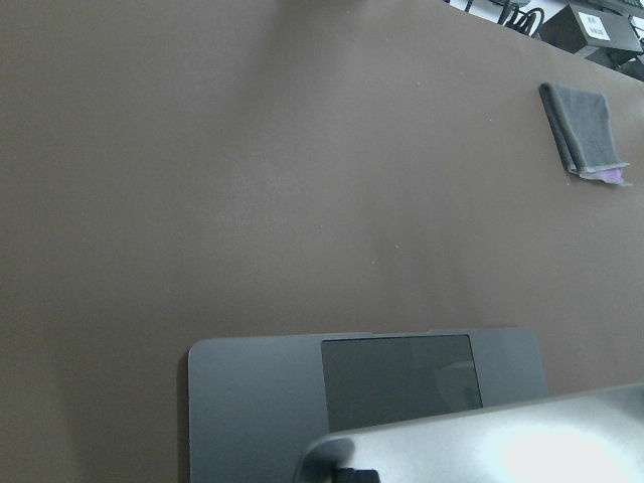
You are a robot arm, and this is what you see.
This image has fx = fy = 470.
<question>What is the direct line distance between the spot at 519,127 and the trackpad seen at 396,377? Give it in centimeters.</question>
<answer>34.4 cm</answer>
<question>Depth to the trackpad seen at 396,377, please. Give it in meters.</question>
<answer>0.324 m</answer>
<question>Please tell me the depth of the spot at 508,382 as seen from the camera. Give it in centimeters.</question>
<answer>37.9 cm</answer>
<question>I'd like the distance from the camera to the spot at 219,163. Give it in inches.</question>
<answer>12.4 in</answer>
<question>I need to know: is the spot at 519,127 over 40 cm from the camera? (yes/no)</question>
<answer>Yes</answer>
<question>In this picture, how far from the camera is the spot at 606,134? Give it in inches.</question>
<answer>24.2 in</answer>
